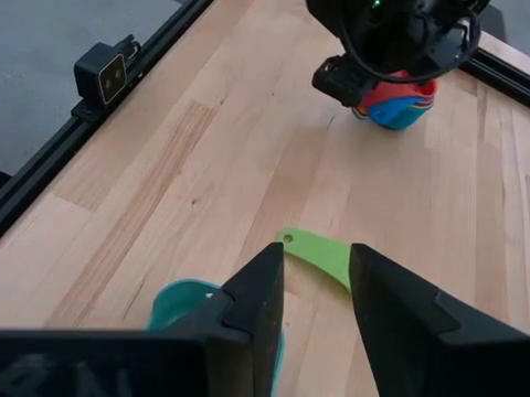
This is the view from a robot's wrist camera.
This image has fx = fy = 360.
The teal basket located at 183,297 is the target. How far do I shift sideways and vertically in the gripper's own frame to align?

Left 8.9 centimetres; down 12.4 centimetres

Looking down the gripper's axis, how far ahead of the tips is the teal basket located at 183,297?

Around 14.8 centimetres

